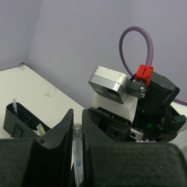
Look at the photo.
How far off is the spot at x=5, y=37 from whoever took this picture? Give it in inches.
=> It's 27.7in away.
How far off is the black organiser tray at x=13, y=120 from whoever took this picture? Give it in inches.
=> It's 18.4in away.
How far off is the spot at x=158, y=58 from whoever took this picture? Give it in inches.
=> It's 25.6in away.
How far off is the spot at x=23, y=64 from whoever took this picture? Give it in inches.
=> It's 36.0in away.
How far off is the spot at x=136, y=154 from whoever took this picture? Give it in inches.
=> It's 1.3in away.
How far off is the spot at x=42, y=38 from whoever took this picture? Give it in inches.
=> It's 33.2in away.
